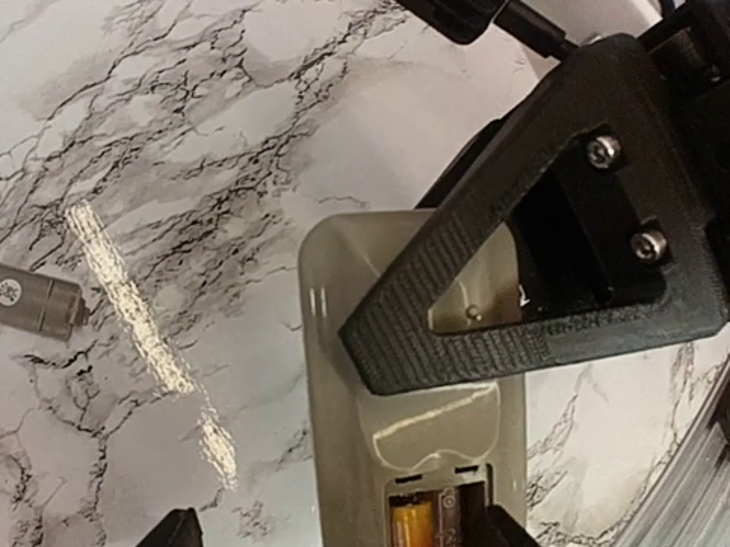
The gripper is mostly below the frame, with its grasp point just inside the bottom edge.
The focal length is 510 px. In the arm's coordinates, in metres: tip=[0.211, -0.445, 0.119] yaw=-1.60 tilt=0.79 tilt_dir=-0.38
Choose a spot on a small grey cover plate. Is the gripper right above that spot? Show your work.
Small grey cover plate: at (20, 296)
Spot straight below the gripper: (328, 530)
Error right in the image ~ -0.098 m
Error up in the image ~ 0.069 m
Image right, in the arm's axes = (cos(yaw), sin(yaw)) = (cos(-1.60), sin(-1.60)) = (-0.029, -1.000)
Image up, in the arm's axes = (-sin(yaw), cos(yaw)) = (1.000, -0.029)
Move = error right * image right + error up * image up = -0.098 * (-0.029, -1.000) + 0.069 * (1.000, -0.029) = (0.072, 0.096) m
New position = tip + move = (0.211, -0.445) + (0.072, 0.096) = (0.283, -0.349) m
Distance to move = sqrt(0.072**2 + 0.096**2) = 0.120 m
Lined up (within 0.02 m)? 0.120 >= 0.02, so no
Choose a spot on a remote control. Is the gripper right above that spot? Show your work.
Remote control: at (374, 438)
Spot straight below the gripper: (328, 530)
Error right in the image ~ 0.007 m
Error up in the image ~ 0.019 m
Image right, in the arm's axes = (cos(yaw), sin(yaw)) = (cos(-1.60), sin(-1.60)) = (-0.029, -1.000)
Image up, in the arm's axes = (-sin(yaw), cos(yaw)) = (1.000, -0.029)
Move = error right * image right + error up * image up = 0.007 * (-0.029, -1.000) + 0.019 * (1.000, -0.029) = (0.019, -0.008) m
New position = tip + move = (0.211, -0.445) + (0.019, -0.008) = (0.230, -0.453) m
Distance to move = sqrt(0.019**2 + (-0.008)**2) = 0.021 m
Lined up (within 0.02 m)? 0.021 >= 0.02, so no
